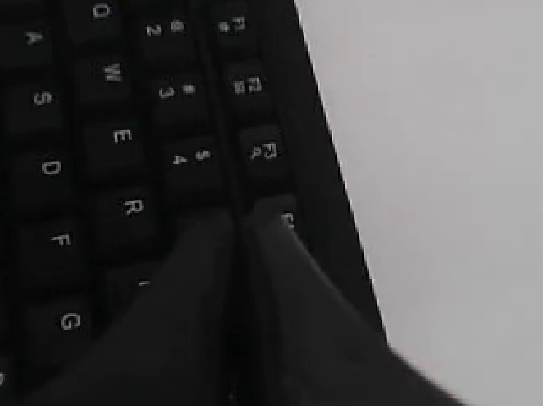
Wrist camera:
What's the distance from my viewpoint to the keyboard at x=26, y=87?
(a) 22.1 cm
(b) 11.1 cm
(a)
How much do the fingers need to go left or right to get in line with the keyboard?
(a) right: 5.3 cm
(b) left: 5.3 cm
(b)
